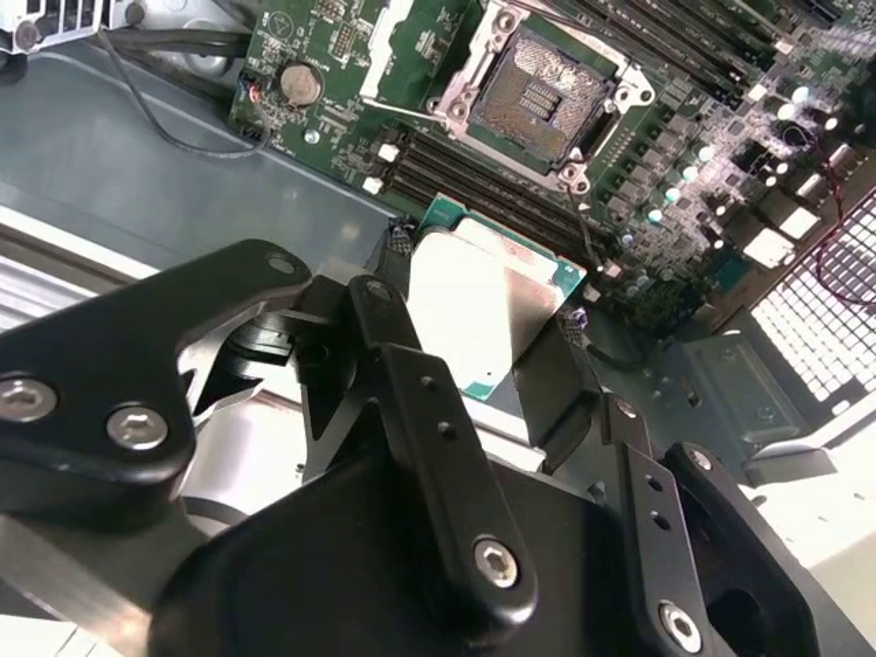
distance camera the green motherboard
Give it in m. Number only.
0.292

